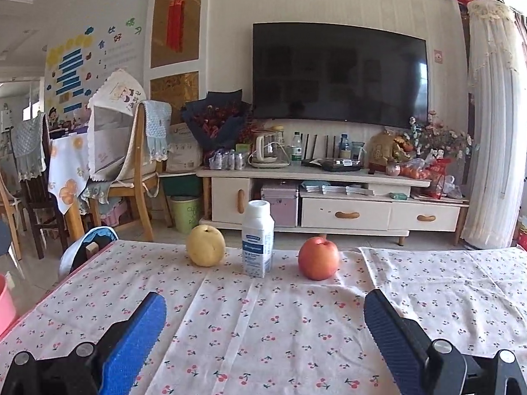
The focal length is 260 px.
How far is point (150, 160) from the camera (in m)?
1.395
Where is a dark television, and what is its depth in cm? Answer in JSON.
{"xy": [339, 73], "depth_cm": 144.6}
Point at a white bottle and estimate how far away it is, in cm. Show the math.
Position in the image: (258, 244)
Edges: (254, 277), (260, 200)
Apparent size = sqrt((260 - 254)**2 + (277 - 200)**2) = 77 px
Real size ~ 14.2 cm
Distance from the camera = focal length * real size / apparent size = 260 * 14.2 / 77 = 47.9 cm
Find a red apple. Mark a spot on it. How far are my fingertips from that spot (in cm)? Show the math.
Where the fingertips would meet: at (269, 294), depth ~ 12.9 cm
Red apple: at (319, 258), depth ~ 44.4 cm
Forward = object depth - fingertip depth = 44.4 - 12.9 = 31.5 cm
Right of the fingertips ~ 9.0 cm
Down from the fingertips ~ 2.5 cm
Total distance = sqrt(forward**2 + right**2 + down**2) = sqrt(31.5**2 + 9.0**2 + 2.5**2) = 32.9 cm
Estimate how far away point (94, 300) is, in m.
0.375
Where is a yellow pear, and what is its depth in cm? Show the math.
Position in the image: (205, 246)
Edges: (205, 224), (205, 267)
Apparent size = 267 - 224 = 43 px
Real size ~ 8.5 cm
Distance from the camera = focal length * real size / apparent size = 260 * 8.5 / 43 = 51.4 cm
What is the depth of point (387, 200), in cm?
144.0
